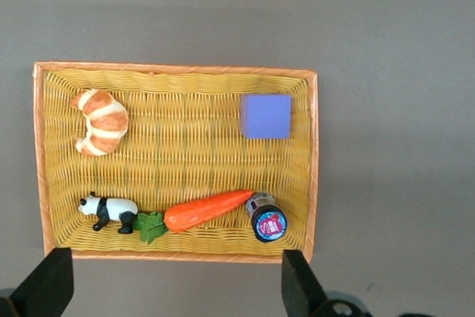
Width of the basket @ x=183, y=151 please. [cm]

27 cm.

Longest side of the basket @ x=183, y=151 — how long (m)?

0.39 m.

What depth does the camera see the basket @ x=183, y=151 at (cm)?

56 cm.

